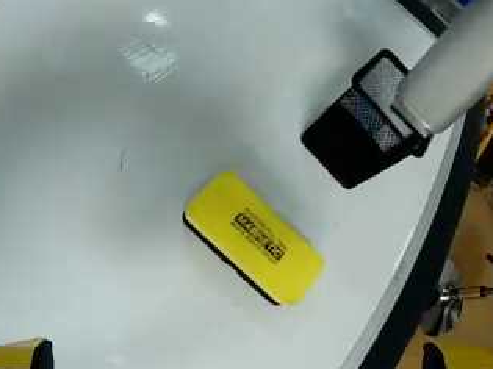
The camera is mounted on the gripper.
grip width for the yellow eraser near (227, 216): 2.0 inches
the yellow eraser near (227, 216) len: 4.3 inches
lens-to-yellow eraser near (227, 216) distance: 9.6 inches
